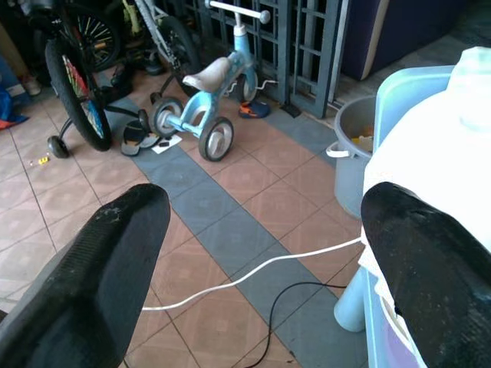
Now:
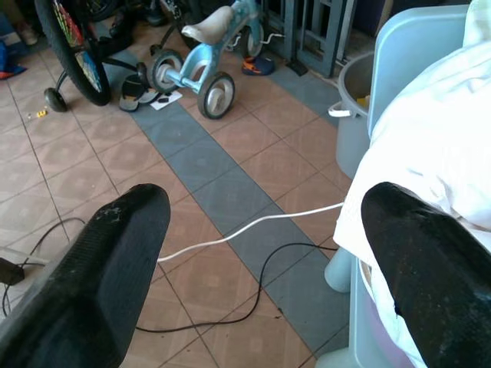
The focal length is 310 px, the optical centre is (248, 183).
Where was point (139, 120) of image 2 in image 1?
[140, 164]
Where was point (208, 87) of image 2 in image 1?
[209, 131]
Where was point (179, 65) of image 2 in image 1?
[179, 111]
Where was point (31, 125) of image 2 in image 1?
[33, 172]
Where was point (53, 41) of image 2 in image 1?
[62, 93]
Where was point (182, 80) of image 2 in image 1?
[183, 125]
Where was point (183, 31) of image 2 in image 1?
[184, 80]
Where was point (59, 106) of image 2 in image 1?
[61, 153]
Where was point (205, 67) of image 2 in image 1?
[205, 112]
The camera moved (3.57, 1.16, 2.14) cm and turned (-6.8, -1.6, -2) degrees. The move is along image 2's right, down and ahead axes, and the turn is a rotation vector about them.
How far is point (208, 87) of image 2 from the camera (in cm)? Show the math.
In image 1: (209, 131)
Lens distortion: small
With the camera's turn undone = (209, 131) rotated by (6.8, 1.6, 2) degrees = (219, 91)
Disparity in x = 219 - 208 = 11 px
Pixels from centre = 219 - 248 = -29 px
Depth = (focal length * move right - pixels from centre * move ahead) / disparity = (310 * 3.57 - (-29) * 2.14) / 11 = (1106.7 - (-62.06)) / 11 = 1168.76 / 11 = 106.3 cm
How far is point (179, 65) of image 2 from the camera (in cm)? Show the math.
In image 1: (179, 111)
Lens distortion: small
With the camera's turn undone = (179, 111) rotated by (6.8, 1.6, 2) degrees = (189, 69)
Disparity in x = 189 - 179 = 10 px
Pixels from centre = 189 - 248 = -59 px
Depth = (focal length * move right - pixels from centre * move ahead) / disparity = (310 * 3.57 - (-59) * 2.14) / 10 = (1106.7 - (-126.26)) / 10 = 1232.96 / 10 = 123.3 cm
